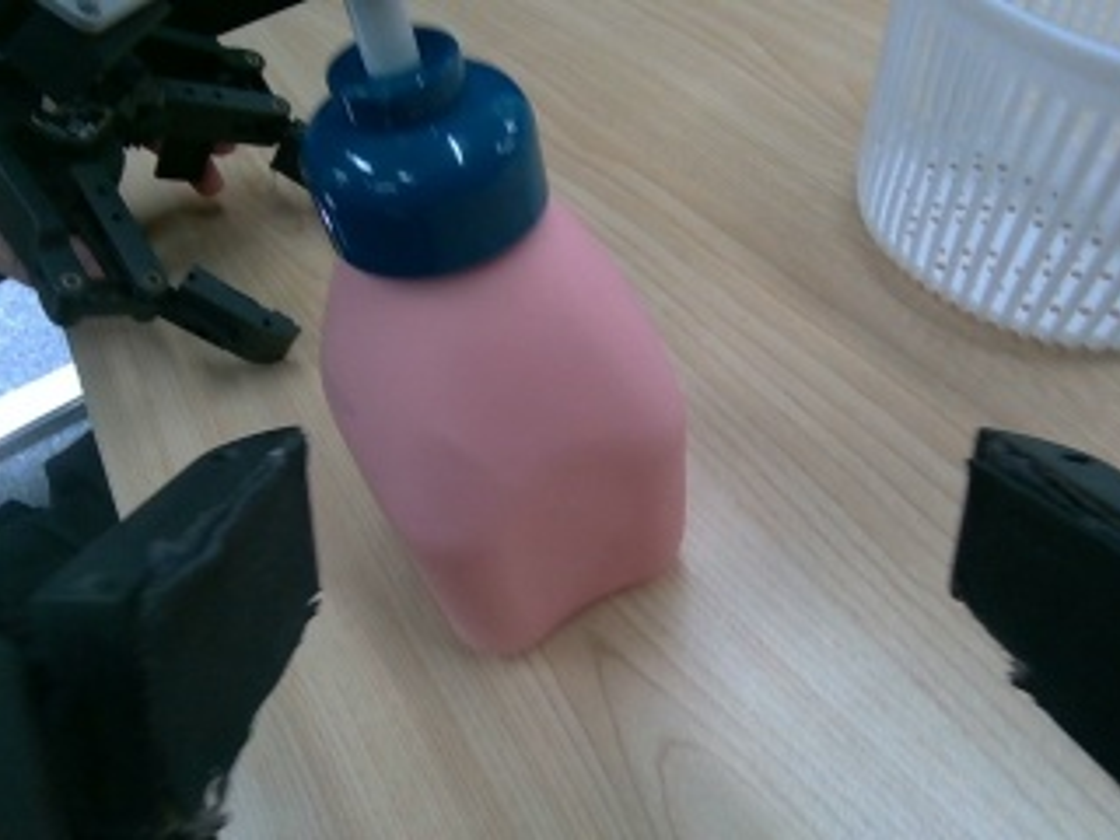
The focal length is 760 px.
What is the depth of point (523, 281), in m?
0.122
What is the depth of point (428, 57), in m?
0.107
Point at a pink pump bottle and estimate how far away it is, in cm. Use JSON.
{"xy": [502, 393], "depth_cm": 12.9}
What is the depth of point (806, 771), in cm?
17.0
